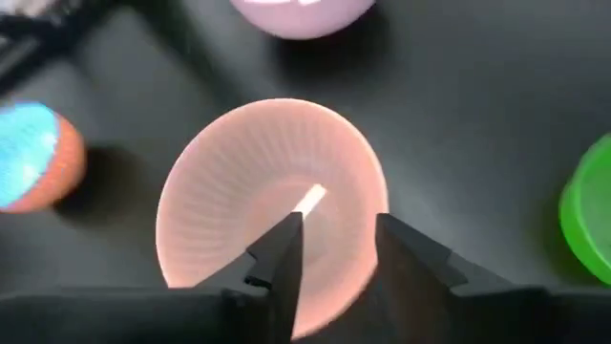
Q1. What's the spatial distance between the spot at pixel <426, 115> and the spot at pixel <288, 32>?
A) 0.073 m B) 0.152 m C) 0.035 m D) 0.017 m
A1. B) 0.152 m

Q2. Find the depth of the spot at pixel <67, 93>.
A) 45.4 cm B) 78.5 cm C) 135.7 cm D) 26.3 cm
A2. A) 45.4 cm

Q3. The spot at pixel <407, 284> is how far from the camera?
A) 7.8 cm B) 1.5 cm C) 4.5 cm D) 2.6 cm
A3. A) 7.8 cm

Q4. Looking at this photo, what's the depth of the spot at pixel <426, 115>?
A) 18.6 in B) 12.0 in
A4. B) 12.0 in

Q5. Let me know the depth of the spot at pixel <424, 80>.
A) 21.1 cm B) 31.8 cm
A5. B) 31.8 cm

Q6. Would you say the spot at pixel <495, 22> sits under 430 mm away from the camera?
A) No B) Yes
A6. B) Yes

